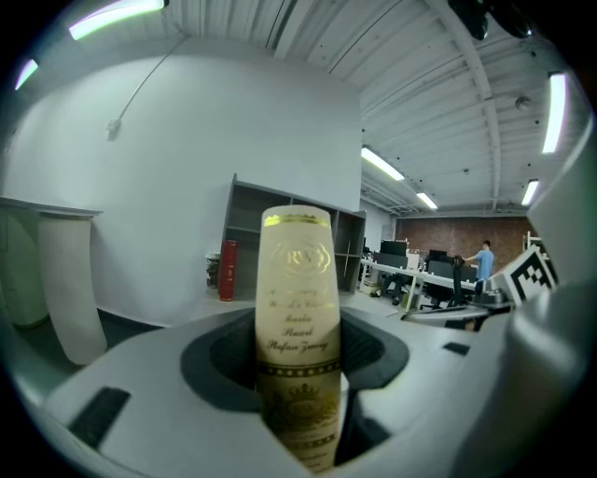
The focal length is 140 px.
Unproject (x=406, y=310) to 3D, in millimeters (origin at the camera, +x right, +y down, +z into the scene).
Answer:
(1990, 1315, 2062)

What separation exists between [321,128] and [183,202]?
42.32 inches

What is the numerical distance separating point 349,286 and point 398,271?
1889mm

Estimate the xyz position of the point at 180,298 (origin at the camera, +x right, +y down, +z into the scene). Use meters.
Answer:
(-0.663, 0.332, 0.620)

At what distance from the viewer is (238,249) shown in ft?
2.433

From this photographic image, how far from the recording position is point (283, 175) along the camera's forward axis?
0.826 m

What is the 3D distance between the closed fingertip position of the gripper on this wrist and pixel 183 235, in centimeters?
80.8

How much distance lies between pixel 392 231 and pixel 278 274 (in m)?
5.604

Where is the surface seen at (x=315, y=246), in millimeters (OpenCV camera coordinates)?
(10, 5, 84)

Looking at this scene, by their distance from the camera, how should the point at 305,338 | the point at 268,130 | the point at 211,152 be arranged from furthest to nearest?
the point at 268,130, the point at 211,152, the point at 305,338

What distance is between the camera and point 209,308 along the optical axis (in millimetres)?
463

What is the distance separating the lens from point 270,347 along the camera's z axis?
0.071m

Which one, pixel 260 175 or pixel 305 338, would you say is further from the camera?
pixel 260 175

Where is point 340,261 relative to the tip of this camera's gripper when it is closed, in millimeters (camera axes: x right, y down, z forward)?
(306, 114, 899)

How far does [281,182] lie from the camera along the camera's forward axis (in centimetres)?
82.4

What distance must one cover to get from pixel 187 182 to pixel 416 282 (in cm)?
427.8

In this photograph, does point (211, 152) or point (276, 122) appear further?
point (276, 122)

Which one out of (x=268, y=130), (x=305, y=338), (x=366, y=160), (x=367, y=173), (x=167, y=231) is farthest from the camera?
(x=367, y=173)

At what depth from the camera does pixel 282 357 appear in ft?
0.220

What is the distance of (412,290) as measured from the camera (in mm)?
1994

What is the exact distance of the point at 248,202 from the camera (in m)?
0.752

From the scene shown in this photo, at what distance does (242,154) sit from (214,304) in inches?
31.42

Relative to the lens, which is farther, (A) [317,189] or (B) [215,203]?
(A) [317,189]

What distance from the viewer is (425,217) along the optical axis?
3.823 metres

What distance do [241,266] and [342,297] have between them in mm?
648

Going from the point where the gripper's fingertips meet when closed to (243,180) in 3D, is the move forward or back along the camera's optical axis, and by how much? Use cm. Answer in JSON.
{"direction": "forward", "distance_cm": 62.7}

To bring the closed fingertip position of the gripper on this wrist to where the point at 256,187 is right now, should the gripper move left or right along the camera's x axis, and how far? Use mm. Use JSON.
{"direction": "left", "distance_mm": 209}
